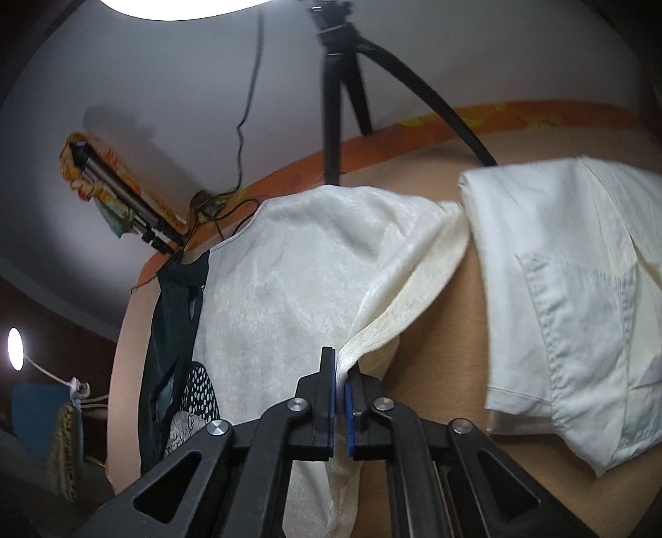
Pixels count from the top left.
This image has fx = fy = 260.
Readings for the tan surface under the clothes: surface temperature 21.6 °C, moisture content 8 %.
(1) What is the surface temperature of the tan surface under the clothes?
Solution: 21.6 °C
(2) From this vantage point, how far off is the spot at (192,99)?
Solution: 22.2 cm
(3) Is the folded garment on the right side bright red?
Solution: No, the folded garment on the right is white.
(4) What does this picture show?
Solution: A black gripper is holding a cream-white piece of clothing on a tan surface, with a folded white garment to the right, dark fabric to the left and a black tripod behind.
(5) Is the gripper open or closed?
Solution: The gripper is closed, with the cream-white fabric pinched between its jaws.
